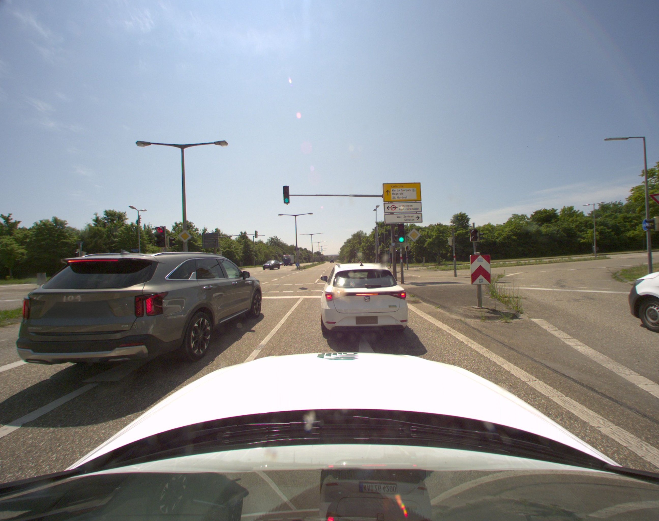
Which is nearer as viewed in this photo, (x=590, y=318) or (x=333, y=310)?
(x=333, y=310)

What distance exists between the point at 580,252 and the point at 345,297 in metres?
74.1

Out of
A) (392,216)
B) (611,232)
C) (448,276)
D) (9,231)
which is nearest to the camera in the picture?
(392,216)

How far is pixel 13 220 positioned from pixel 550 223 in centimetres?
11060

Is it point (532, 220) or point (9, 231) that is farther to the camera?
point (532, 220)

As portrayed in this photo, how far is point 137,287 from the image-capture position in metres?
3.14

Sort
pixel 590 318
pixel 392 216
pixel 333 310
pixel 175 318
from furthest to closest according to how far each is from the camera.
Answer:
pixel 392 216
pixel 590 318
pixel 333 310
pixel 175 318

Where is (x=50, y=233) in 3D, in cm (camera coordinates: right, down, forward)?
(-4712, -420, 4093)

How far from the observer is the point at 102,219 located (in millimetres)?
51220

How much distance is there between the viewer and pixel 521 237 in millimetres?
56248

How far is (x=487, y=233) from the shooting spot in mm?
54745

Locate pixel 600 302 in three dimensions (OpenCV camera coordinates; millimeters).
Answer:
(8009, 1301, 7418)

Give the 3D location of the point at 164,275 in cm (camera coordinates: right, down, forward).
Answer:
(-235, 22, 342)

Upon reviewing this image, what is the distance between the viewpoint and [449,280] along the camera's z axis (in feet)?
50.6

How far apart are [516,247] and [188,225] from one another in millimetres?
78156

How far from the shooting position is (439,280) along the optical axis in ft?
49.6

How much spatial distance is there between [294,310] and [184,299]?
4167 mm

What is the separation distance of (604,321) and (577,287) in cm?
759

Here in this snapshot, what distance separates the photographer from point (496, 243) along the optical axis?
181ft

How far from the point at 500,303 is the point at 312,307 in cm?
559

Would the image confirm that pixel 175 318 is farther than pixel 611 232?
No

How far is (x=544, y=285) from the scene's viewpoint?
1208cm

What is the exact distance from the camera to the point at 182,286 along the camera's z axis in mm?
3670
